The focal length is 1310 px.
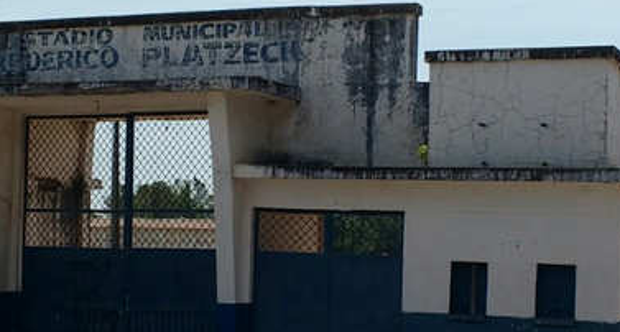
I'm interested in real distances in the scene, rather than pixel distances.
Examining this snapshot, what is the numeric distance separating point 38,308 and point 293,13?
6.32 metres

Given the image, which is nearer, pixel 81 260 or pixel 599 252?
pixel 599 252

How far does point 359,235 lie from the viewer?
18.5 meters

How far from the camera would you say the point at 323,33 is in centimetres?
1916

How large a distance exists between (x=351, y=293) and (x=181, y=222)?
303 centimetres

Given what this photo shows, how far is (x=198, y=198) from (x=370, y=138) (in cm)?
282

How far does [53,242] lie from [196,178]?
113 inches

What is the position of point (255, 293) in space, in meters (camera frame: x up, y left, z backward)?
(-1.86, 0.79, -19.09)

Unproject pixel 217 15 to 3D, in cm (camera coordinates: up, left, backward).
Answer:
(225, 138, -1965)

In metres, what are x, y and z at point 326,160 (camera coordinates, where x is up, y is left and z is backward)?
(0.08, -0.24, -19.19)

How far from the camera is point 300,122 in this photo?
1937cm

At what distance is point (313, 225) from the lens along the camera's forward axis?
1879cm

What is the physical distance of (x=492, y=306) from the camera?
17541 millimetres

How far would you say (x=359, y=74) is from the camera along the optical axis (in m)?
19.0

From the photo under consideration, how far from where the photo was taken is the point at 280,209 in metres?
18.9

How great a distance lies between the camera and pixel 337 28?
19.1 metres

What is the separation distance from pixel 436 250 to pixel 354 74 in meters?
2.93

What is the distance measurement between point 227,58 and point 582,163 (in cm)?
545

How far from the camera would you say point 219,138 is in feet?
60.7
